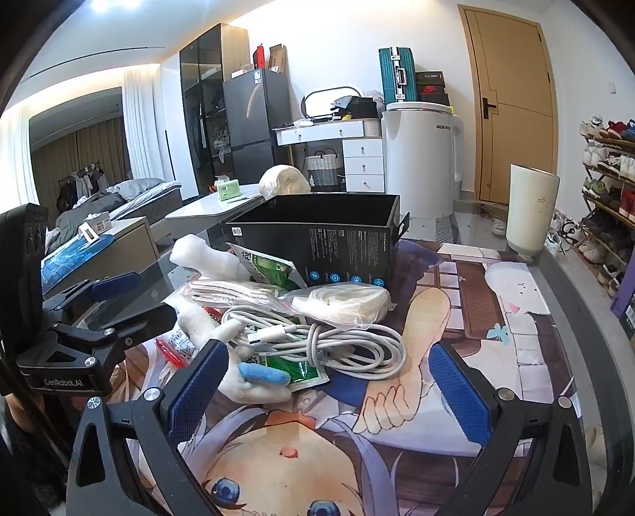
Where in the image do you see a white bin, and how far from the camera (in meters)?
(532, 206), 0.241 meters

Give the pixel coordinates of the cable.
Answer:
(330, 341)

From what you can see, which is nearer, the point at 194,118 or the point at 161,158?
the point at 194,118

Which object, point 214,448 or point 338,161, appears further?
point 338,161

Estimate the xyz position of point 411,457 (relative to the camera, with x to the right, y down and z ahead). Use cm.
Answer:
(4.7, 10.3, 10.3)

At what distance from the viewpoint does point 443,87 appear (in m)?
1.371

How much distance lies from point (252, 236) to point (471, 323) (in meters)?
0.229

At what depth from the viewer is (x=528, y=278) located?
0.231 meters

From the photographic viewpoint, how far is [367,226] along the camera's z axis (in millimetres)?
198

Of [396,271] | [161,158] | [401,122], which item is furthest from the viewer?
[161,158]

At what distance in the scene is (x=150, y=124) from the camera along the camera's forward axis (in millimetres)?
2196

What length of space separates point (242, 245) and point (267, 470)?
217mm

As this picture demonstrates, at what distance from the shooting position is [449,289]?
0.765 ft

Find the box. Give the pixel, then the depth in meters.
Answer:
(318, 246), 0.224 meters

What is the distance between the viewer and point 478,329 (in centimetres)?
18.0

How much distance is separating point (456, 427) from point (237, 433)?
138mm

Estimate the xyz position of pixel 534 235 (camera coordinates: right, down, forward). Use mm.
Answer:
(299, -58, 258)

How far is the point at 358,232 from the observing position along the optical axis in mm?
203

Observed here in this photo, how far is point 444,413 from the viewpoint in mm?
124

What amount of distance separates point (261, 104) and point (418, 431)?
2.481m
